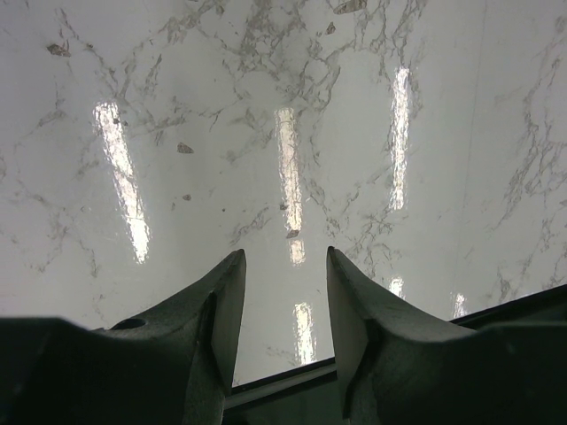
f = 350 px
Q: The spot at pixel <48, 235> is how far from the camera? Give it in millimeters. A rough figure will do.
A: 222
Q: Is the spot at pixel <285, 270> less than 100 millimeters out from the lens?
A: no
Q: Is the spot at pixel <302, 411> in excess of 600 millimeters from the lens?
A: no
Q: What is the Euclidean distance between the spot at pixel <100, 77> and the spot at pixel <302, 411>? Give it in millimeters. A rough figure will do.
A: 338
Q: What depth would a depth sensor at the camera report for the spot at pixel <463, 224>? Give it in millimeters. A rough figure will do.
A: 331
Q: Quick one: depth of the spot at pixel <314, 379>? Give it in millimeters. A rough figure will do.
A: 339
Q: Which is nearer to the camera, would you say: the spot at pixel <362, 57> or the spot at pixel <100, 77>?
A: spot at pixel <100, 77>
Q: Can you measure the spot at pixel <48, 235> to the spot at pixel <463, 224>? Give it in millimeters. A rough figure will do.
A: 341
